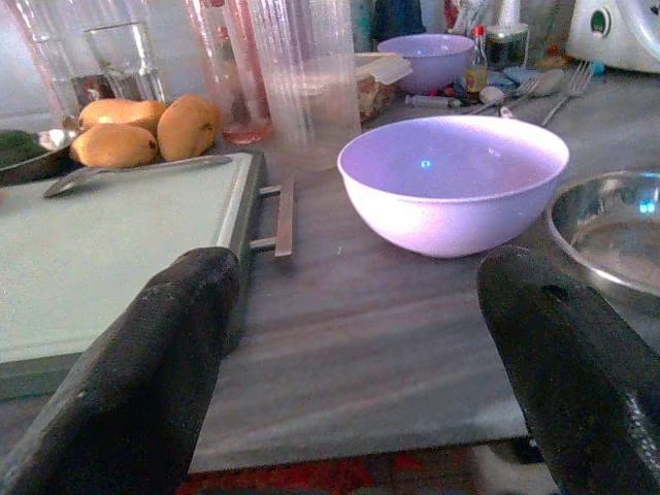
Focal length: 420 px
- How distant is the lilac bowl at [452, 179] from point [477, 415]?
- About 177 millimetres apart.
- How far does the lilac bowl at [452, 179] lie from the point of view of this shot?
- About 306 millimetres from the camera.
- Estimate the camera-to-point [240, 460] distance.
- 185 millimetres from the camera.
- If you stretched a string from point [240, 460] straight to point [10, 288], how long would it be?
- 205 millimetres or so.
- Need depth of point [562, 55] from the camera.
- It's 686 millimetres away.
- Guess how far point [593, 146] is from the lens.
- 390 millimetres, roughly.
